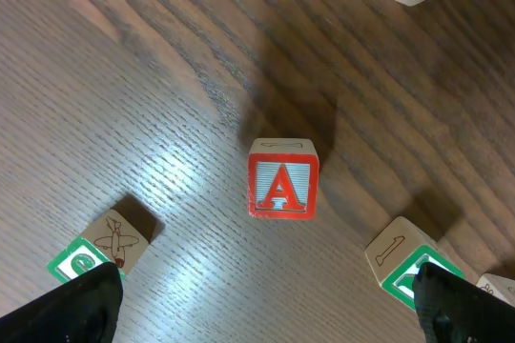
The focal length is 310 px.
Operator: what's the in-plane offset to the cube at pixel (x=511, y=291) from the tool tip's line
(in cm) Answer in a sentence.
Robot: The move is 13.2 cm right and 5.6 cm down.
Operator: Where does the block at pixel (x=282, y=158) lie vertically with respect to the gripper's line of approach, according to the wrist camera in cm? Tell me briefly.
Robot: Around 2.0 cm up, I think.
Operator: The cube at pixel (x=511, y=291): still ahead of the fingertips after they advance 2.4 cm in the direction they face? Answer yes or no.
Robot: yes
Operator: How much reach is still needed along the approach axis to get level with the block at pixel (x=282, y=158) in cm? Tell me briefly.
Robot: 4.8 cm in the pointing direction.
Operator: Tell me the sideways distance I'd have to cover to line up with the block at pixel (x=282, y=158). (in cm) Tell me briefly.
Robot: Maybe 0.8 cm right.
